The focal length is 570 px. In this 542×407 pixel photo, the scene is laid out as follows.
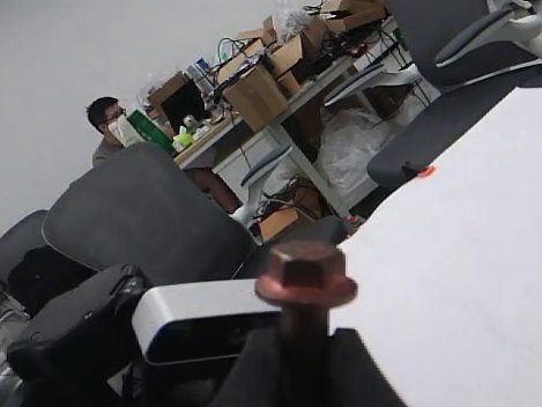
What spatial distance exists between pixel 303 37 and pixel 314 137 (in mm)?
435

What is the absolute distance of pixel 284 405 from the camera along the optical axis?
81mm

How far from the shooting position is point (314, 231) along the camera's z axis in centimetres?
140.3

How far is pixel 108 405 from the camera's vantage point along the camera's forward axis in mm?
252

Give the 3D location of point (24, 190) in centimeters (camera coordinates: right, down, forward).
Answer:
(-125.3, -6.8, 298.1)

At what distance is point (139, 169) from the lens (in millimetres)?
1528

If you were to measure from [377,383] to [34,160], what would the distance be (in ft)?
10.283

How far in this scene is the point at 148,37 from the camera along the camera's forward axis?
2962 millimetres

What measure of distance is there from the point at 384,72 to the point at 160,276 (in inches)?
35.67

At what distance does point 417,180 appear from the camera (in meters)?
0.671

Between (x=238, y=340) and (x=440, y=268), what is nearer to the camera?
(x=238, y=340)

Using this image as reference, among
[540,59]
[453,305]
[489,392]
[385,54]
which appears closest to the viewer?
[489,392]

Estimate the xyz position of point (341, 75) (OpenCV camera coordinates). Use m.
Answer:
(0.261, -0.473, 2.081)

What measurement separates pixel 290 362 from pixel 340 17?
6.833ft

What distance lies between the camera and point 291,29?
6.826 feet

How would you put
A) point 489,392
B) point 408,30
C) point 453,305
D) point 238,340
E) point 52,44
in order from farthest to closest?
point 52,44
point 408,30
point 453,305
point 489,392
point 238,340

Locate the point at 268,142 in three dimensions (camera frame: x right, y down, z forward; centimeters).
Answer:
(-0.8, -21.7, 202.3)

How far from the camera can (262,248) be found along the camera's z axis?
1.622 metres

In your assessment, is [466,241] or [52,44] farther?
[52,44]

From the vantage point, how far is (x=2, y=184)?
2957 mm

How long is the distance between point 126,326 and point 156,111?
1.953 m

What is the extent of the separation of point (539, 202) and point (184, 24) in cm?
274.8

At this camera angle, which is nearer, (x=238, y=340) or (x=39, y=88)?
(x=238, y=340)
